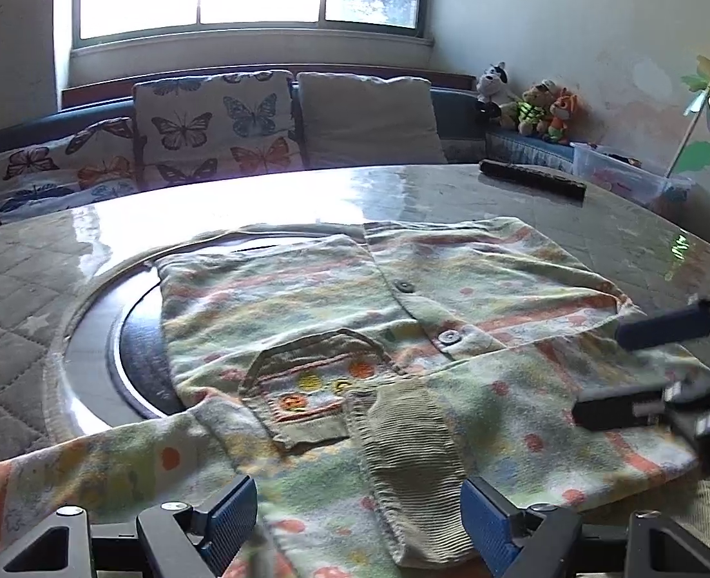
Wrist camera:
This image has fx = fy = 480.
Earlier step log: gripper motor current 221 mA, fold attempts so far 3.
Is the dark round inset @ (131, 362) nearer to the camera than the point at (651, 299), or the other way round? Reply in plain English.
The dark round inset @ (131, 362) is the nearer one.

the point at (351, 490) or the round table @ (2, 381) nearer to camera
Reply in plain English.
The point at (351, 490) sits closer.

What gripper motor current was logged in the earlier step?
221 mA

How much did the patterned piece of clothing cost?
The photo can't tell me what it cost.

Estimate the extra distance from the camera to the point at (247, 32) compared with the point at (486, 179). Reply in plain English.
The point at (247, 32) sits 163.3 cm further back.

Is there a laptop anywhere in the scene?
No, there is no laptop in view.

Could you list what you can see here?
Patterned shirt, table, cushions, stuffed toys, plastic bin, window, long dark object, gripper fingers

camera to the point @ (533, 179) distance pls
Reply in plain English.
Around 66.5 cm.

